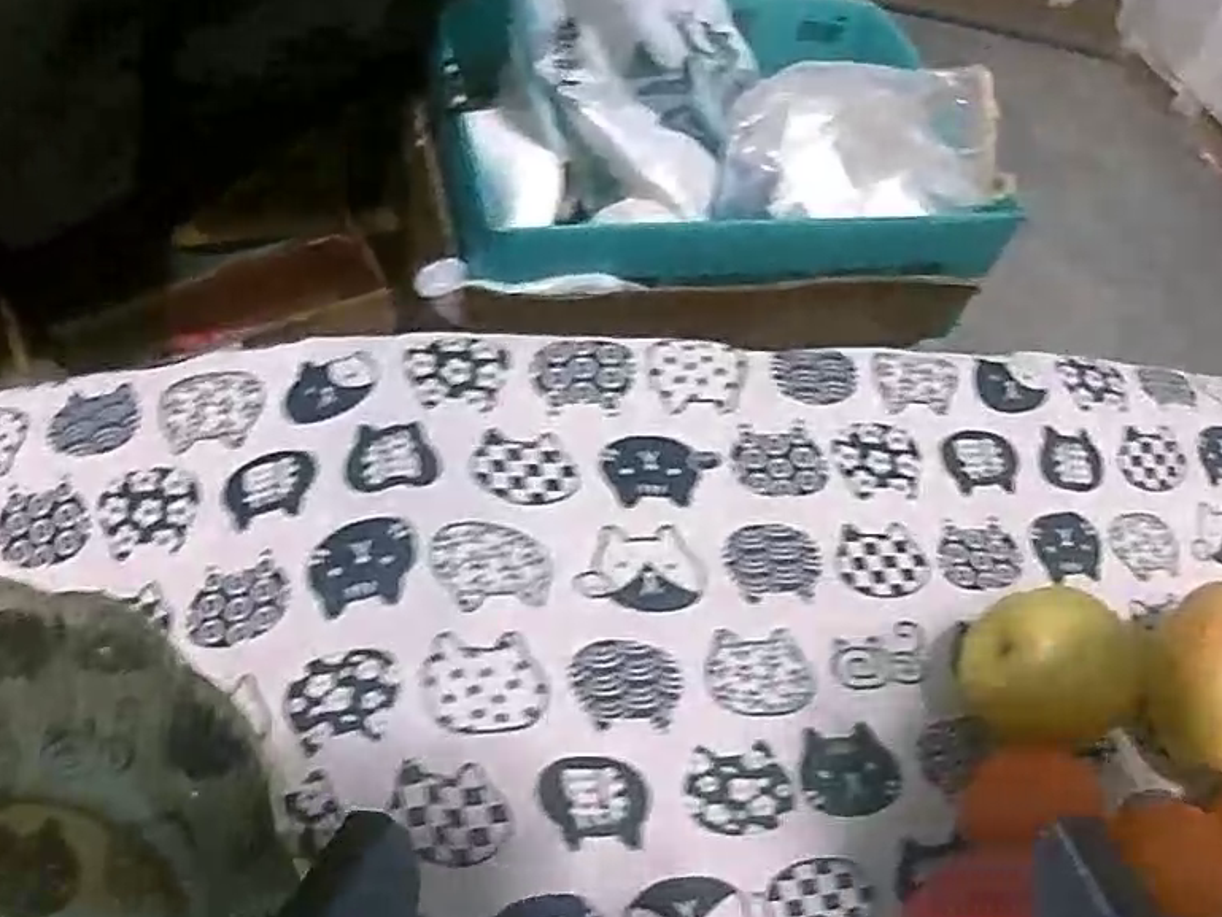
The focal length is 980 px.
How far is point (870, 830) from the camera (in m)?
0.339
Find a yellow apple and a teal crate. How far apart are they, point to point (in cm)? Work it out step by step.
Yellow apple: pixel (1047, 665), depth ~ 32.9 cm
Teal crate: pixel (784, 26), depth ~ 68.2 cm
Offset in the image plane ~ 46.1 cm
Depth offset = 68.2 - 32.9 = 35.3 cm
Total distance = sqrt(offset in the image plane**2 + depth offset**2) = sqrt(46.1**2 + 35.3**2) = 58.1 cm
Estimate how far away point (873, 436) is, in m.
0.425
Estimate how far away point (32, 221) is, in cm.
43.4
